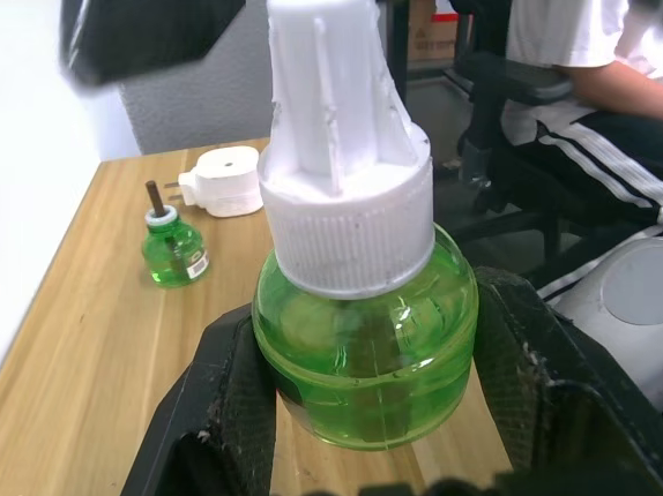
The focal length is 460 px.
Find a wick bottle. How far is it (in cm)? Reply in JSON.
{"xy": [173, 245], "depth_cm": 32.2}
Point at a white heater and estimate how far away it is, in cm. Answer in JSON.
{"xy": [231, 186], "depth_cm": 38.3}
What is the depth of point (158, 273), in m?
0.330
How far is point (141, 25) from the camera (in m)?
0.066
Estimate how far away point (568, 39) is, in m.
0.779
